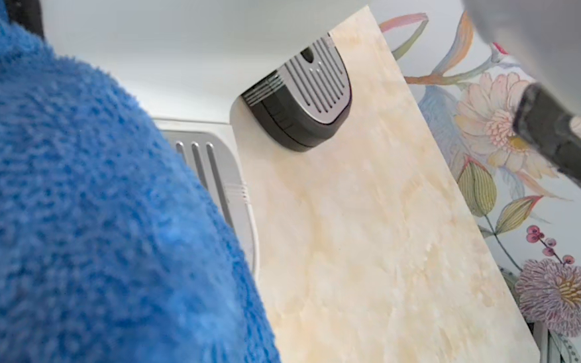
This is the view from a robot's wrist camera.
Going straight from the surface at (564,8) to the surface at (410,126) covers 447 millimeters.
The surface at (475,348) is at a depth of 431 millimeters.
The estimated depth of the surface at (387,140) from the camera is 443 millimeters.
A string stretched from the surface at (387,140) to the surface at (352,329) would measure 204 millimeters.
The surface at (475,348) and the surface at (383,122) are 193 millimeters apart.
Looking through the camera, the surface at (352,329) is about 284 millimeters away.
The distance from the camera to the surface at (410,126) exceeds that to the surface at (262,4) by 384 millimeters.
